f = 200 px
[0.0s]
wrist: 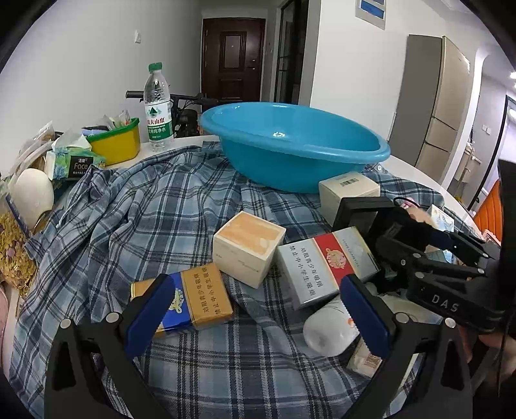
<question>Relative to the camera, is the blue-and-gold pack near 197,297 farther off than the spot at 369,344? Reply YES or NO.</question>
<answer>YES</answer>
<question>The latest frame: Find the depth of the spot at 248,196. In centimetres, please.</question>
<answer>28.5 cm</answer>
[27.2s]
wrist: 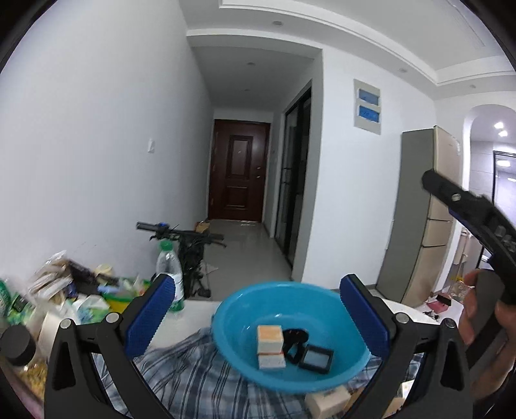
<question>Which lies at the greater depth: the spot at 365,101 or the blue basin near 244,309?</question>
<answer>The spot at 365,101</answer>
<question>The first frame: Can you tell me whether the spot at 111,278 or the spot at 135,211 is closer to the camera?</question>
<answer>The spot at 111,278</answer>
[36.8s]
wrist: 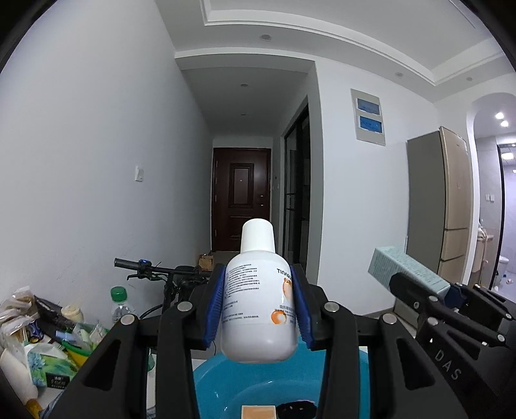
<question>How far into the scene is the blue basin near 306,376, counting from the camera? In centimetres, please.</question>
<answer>29.8 cm</answer>
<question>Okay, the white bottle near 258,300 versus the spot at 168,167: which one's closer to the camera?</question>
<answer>The white bottle near 258,300</answer>
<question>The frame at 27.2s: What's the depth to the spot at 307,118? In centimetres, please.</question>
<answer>212.0 cm</answer>
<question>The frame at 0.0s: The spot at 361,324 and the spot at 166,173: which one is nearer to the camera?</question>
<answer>The spot at 361,324</answer>
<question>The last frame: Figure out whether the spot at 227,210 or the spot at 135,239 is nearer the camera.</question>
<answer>The spot at 135,239</answer>
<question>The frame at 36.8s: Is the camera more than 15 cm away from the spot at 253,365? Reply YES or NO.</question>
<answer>YES</answer>
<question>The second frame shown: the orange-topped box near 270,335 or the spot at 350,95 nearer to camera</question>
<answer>The orange-topped box near 270,335</answer>
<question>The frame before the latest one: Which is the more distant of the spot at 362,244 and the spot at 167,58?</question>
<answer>The spot at 362,244</answer>
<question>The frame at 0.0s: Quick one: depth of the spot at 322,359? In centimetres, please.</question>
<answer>12.7 cm</answer>
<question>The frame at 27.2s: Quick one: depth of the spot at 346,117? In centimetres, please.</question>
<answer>143.5 cm</answer>
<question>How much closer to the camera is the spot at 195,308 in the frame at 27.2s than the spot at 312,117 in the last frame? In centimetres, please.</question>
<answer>103.0 cm</answer>
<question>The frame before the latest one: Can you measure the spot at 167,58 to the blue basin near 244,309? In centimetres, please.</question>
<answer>158.9 cm</answer>
